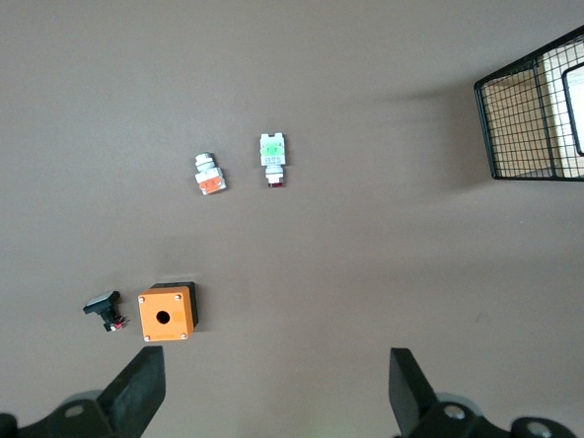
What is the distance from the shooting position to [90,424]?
9.9cm

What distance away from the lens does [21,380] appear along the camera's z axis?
688 millimetres

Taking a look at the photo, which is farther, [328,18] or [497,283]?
[497,283]

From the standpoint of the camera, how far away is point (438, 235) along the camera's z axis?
0.63 metres

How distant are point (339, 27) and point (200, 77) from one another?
0.764 ft

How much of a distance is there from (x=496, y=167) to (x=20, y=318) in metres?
0.85

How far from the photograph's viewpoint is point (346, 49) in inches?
23.67

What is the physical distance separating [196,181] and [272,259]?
17.9cm

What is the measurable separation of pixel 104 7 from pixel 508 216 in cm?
73.2

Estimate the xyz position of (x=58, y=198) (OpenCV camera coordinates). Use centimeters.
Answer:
(-39.1, -3.4, 64.6)

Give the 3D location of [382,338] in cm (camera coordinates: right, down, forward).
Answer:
(15.7, 20.8, 65.6)

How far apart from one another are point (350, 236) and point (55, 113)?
0.52 metres

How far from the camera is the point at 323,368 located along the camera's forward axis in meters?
0.67

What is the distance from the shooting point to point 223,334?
0.67 metres

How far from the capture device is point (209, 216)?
0.64 m

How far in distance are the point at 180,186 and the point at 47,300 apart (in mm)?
311

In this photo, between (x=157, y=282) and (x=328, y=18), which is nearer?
(x=328, y=18)

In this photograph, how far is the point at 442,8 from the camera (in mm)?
588

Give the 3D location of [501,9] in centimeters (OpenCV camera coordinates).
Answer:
(32.5, -32.5, 58.5)

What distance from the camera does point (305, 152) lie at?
62.3 cm
